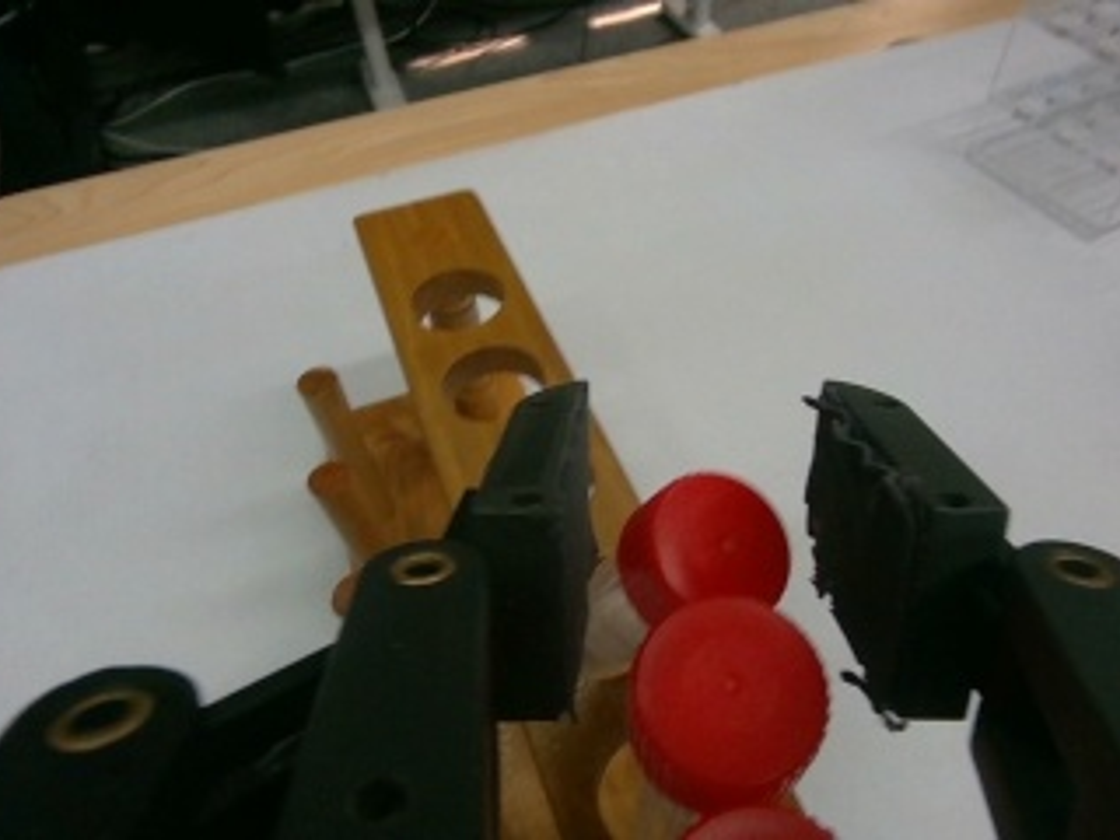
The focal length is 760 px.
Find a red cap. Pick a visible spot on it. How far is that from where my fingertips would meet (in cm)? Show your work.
Where the fingertips would meet: pixel (698, 471), depth ~ 11.4 cm
Red cap: pixel (729, 691), depth ~ 7.4 cm
Ahead = object depth - fingertip depth = 7.4 - 11.4 = -4.0 cm
Right of the fingertips ~ 0.0 cm
Down from the fingertips ~ 1.9 cm
Straight-line distance = sqrt(ahead**2 + right**2 + down**2) = sqrt((-4.0)**2 + 0.0**2 + 1.9**2) = 4.4 cm
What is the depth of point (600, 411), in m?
0.274
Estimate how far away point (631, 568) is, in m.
0.094
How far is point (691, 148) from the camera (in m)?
0.382
